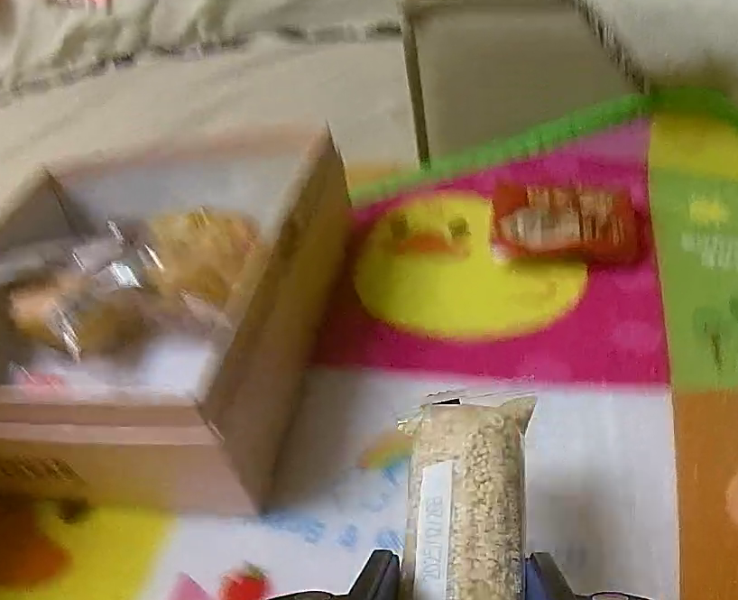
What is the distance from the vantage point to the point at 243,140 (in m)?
0.364

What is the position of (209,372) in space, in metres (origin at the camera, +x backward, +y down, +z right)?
(-0.218, 0.023, -0.053)

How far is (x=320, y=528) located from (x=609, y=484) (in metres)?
0.109

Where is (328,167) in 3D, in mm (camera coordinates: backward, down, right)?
(-345, -69, -22)

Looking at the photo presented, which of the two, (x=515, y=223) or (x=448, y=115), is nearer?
(x=515, y=223)

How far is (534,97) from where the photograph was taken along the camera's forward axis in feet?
1.322

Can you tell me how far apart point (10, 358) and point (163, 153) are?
0.474 ft

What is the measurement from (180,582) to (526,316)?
0.635 feet

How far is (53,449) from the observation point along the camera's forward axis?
238 mm

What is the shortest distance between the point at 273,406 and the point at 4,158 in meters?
0.788

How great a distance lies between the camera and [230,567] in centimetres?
23.0

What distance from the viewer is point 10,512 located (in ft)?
0.879

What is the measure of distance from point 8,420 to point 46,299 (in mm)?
102

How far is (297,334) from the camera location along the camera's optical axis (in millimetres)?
293

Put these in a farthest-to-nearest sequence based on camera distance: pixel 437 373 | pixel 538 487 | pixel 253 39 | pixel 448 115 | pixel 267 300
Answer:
1. pixel 253 39
2. pixel 448 115
3. pixel 437 373
4. pixel 267 300
5. pixel 538 487

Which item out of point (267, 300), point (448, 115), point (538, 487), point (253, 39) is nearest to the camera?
point (538, 487)

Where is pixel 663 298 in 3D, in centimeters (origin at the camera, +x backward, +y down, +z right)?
(-30.5, -0.4, 14.2)

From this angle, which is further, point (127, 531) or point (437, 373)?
point (437, 373)

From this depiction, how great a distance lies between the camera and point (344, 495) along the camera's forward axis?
24.9cm

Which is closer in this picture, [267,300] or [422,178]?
[267,300]

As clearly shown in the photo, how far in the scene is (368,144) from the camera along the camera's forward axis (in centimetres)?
64.7

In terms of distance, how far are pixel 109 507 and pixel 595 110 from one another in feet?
1.151

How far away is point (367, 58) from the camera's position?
2.808 ft
